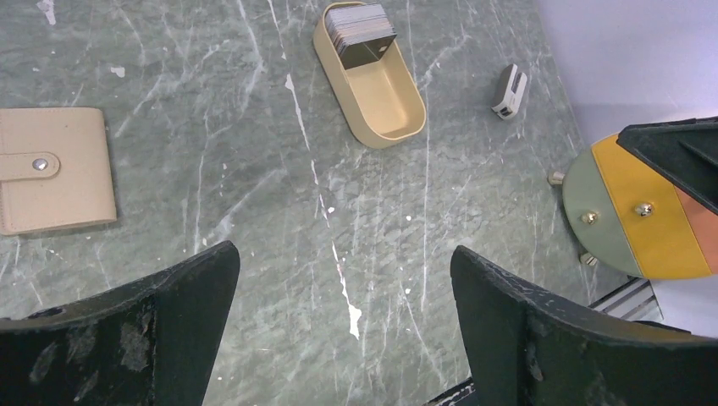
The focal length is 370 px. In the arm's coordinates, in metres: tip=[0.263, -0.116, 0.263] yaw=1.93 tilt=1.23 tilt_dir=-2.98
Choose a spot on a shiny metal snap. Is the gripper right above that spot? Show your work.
Shiny metal snap: pixel (41, 162)
Where the gripper would land: (230, 285)
Offset right in the image ≈ -0.165 m
Offset up in the image ≈ 0.091 m
Image right, in the arm's axes = (cos(yaw), sin(yaw)) = (cos(1.93), sin(1.93)) = (-0.352, 0.936)
Image up, in the arm's axes = (-sin(yaw), cos(yaw)) = (-0.936, -0.352)
Move = offset right · image right + offset up · image up = -0.165 · (-0.352, 0.936) + 0.091 · (-0.936, -0.352) = (-0.027, -0.186) m
Target = tip + move = (0.263, -0.116) + (-0.027, -0.186) = (0.236, -0.302) m
Length of the move = √((-0.027)² + (-0.186)²) = 0.188 m
Lined up (within 0.02 m)? 0.188 ≥ 0.02, so no
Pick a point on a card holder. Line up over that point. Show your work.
Card holder: pixel (56, 178)
Where the gripper would land: (230, 285)
Offset right in the image ≈ -0.154 m
Offset up in the image ≈ 0.080 m
Image right, in the arm's axes = (cos(yaw), sin(yaw)) = (cos(1.93), sin(1.93)) = (-0.352, 0.936)
Image up, in the arm's axes = (-sin(yaw), cos(yaw)) = (-0.936, -0.352)
Move = offset right · image right + offset up · image up = -0.154 · (-0.352, 0.936) + 0.080 · (-0.936, -0.352) = (-0.021, -0.172) m
Target = tip + move = (0.263, -0.116) + (-0.021, -0.172) = (0.242, -0.288) m
Length of the move = √((-0.021)² + (-0.172)²) = 0.173 m
Already lined up (within 0.02 m)? 0.173 ≥ 0.02, so no
